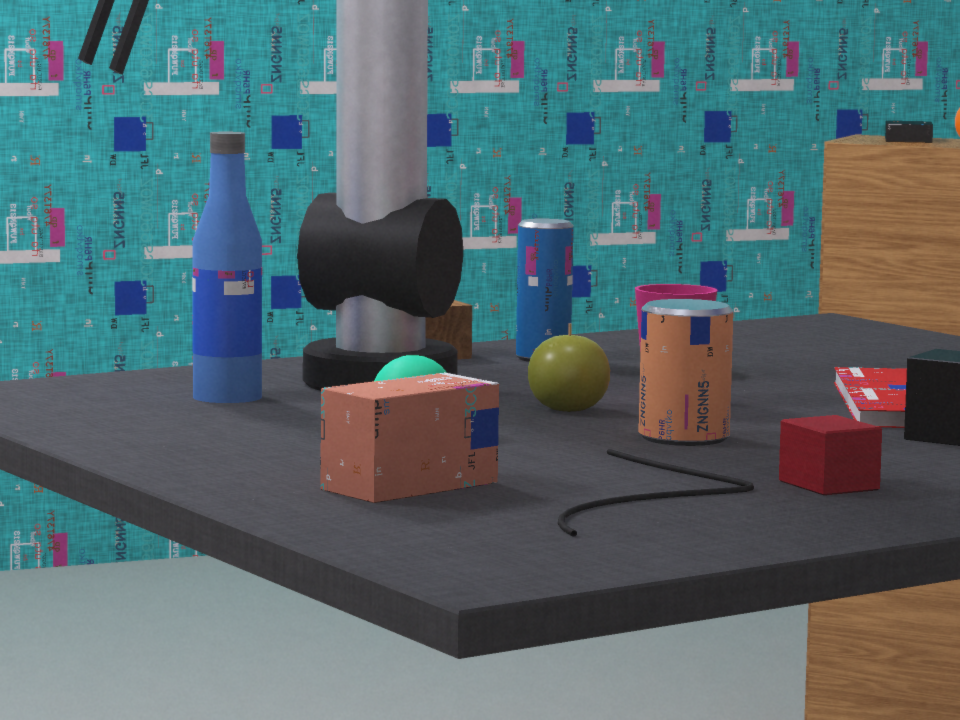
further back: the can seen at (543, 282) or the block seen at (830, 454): The can
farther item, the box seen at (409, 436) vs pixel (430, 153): Pixel (430, 153)
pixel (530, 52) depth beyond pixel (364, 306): 3.41 m
